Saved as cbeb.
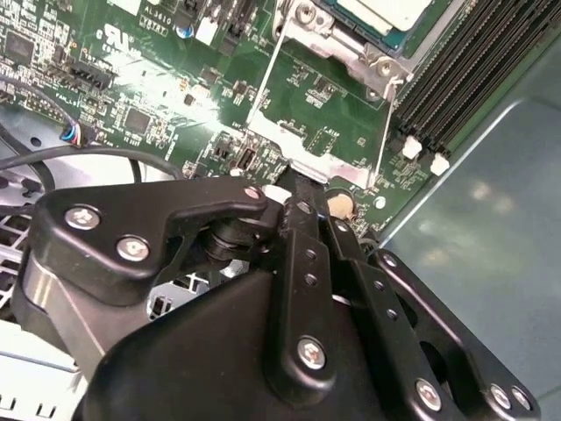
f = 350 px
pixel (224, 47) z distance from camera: 14.7 centimeters.
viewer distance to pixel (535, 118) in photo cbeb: 16.5 centimeters.
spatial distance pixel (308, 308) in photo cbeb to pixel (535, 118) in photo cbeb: 16.1 centimeters.
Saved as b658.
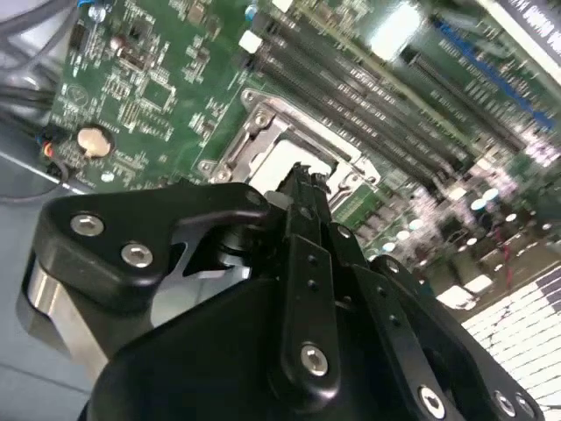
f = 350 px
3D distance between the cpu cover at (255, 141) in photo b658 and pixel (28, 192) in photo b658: 14.7 centimeters.
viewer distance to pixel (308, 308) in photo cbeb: 7.4 centimeters.
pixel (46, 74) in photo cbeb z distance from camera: 16.6 centimeters.
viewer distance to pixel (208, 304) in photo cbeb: 7.1 centimeters.
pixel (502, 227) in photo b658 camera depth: 23.8 centimeters.
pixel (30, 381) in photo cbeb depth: 16.7 centimeters.
